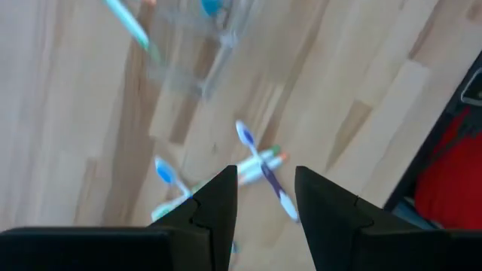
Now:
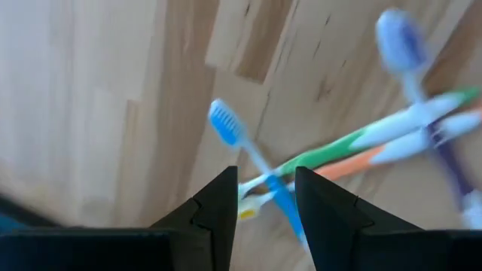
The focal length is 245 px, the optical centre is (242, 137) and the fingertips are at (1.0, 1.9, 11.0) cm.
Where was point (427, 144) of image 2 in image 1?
[262, 174]
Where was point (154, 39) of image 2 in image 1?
[113, 114]
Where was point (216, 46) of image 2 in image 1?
[155, 124]
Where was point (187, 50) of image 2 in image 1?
[136, 125]
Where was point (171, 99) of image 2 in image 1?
[124, 156]
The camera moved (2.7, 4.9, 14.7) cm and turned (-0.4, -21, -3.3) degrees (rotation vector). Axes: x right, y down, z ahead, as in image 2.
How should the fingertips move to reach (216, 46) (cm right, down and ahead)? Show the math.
Same point in image 1: (155, 124)
Lens distortion: small
Without the rotation = (155, 124) rotated by (0.4, 21, 3.3) degrees = (249, 121)
Parallax in y = 121 − 46 = 75 px
Pixels from centre = 121 − 137 = -16 px
Depth = (focal length × move down − pixels from centre × move ahead) ÷ parallax = (245 × 4.9 − (-16) × 14.7) ÷ 75 = (1200.5 − (-235.2)) ÷ 75 = 1435.7 ÷ 75 = 19.1 cm
Right of the camera = (x − centre x) × depth ÷ focal length = (216 − 242) × 19.1 ÷ 245 = -2.0 cm
Down from the camera = (y − centre y) × depth ÷ focal length = (46 − 137) × 19.1 ÷ 245 = -7.1 cm
Offset = (right, down, depth) − fingertips = (-2.0, -7.1, 19.1) − (1.0, 1.9, 11.0) = (-3.0, -9.0, 8.1) cm
Between the fingers? no
